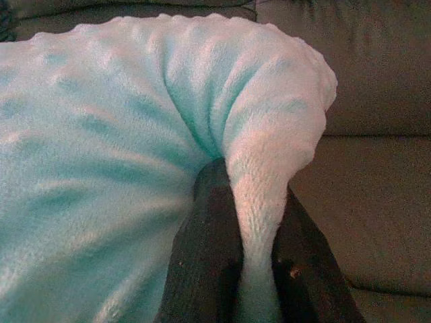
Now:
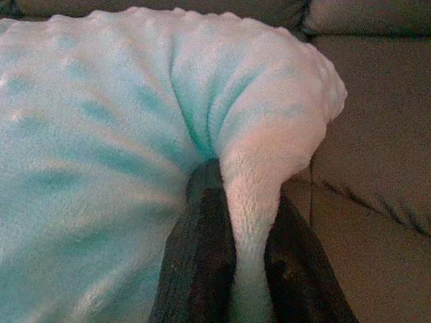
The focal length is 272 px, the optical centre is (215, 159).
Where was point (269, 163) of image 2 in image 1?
moved
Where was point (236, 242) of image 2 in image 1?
moved
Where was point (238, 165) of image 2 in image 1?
moved
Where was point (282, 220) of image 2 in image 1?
on the gripper
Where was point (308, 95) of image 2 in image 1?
moved
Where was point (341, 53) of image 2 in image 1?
hidden
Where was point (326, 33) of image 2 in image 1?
hidden
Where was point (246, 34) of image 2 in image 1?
moved
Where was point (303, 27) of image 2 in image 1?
hidden
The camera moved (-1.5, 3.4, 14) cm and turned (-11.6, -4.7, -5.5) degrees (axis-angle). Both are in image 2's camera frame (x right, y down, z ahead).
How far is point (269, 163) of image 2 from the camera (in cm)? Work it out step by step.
In image 1: it moved, so can't triangulate
Estimated depth ≈ 7.0 cm
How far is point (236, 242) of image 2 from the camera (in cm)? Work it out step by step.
In image 1: it moved, so can't triangulate
Estimated depth ≈ 6.2 cm
